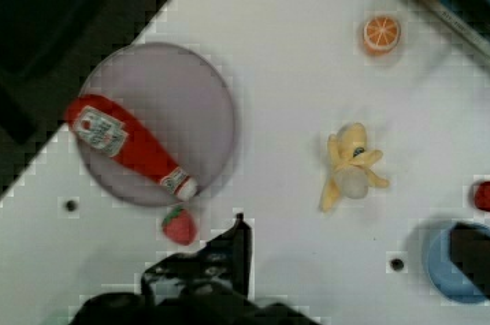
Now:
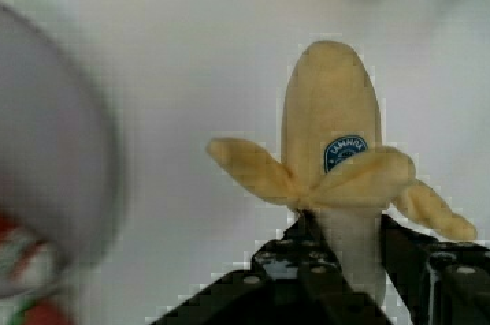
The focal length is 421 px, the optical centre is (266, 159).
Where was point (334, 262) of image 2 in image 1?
on the gripper
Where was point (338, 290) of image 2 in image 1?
on the gripper
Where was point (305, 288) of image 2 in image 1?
on the gripper
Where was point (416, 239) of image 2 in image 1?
on the gripper
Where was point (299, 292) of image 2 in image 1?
on the gripper
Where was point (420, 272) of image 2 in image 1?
on the gripper
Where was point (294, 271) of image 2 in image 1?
on the gripper
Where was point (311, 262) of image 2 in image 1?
on the gripper
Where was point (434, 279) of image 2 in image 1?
on the gripper
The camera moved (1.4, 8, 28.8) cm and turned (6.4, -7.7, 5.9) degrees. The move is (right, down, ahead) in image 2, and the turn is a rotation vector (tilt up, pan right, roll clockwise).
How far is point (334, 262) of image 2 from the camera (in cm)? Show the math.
In image 1: it moves with the camera, so can't triangulate
Depth by eye: about 12.3 cm
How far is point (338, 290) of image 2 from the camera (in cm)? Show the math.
In image 1: it moves with the camera, so can't triangulate
Depth by eye: about 10.2 cm
